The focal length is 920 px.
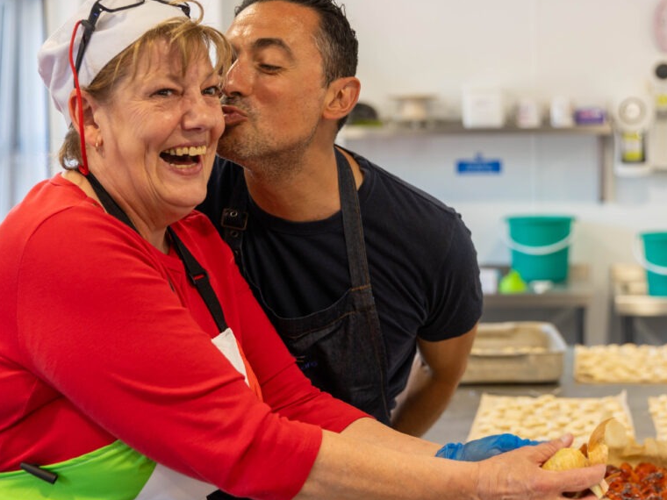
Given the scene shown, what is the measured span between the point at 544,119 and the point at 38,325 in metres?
4.51

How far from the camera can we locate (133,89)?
4.33 feet

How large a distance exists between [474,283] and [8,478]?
120 centimetres

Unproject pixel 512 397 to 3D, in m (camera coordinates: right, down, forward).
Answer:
(0.52, 0.43, 2.69)

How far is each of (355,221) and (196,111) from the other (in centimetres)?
61

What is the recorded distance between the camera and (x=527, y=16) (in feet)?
17.5

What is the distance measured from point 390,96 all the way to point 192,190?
4030 millimetres

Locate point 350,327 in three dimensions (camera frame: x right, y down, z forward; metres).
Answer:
(0.03, 0.16, 1.87)

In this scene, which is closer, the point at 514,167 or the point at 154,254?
the point at 154,254

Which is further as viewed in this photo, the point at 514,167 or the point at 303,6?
the point at 514,167

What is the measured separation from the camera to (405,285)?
6.50ft

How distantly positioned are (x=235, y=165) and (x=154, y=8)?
0.70 meters

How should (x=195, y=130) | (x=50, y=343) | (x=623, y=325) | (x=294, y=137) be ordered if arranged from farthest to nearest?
1. (x=623, y=325)
2. (x=294, y=137)
3. (x=195, y=130)
4. (x=50, y=343)

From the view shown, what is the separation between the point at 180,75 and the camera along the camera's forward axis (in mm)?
1358

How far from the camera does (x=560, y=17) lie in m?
5.29

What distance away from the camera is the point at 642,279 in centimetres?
522

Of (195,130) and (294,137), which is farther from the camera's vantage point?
(294,137)

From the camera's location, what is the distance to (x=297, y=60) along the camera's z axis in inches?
74.1

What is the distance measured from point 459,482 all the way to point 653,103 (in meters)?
4.26

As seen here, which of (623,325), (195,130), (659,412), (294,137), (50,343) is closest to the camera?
(50,343)

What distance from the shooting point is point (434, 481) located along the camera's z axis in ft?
4.36

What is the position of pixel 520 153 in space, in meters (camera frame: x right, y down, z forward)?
(1.10, -0.57, 5.43)

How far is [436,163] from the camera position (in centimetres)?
553
